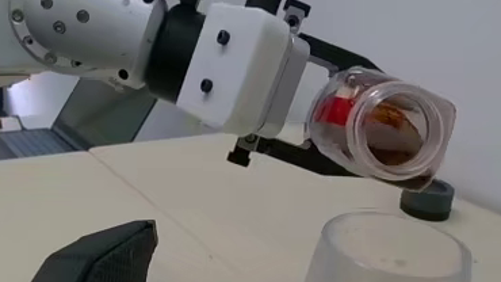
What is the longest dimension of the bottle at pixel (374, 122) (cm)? Approximately 6.0 cm
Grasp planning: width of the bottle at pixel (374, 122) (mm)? Approximately 42 mm
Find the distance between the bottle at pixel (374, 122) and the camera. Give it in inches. Approximately 8.6 in
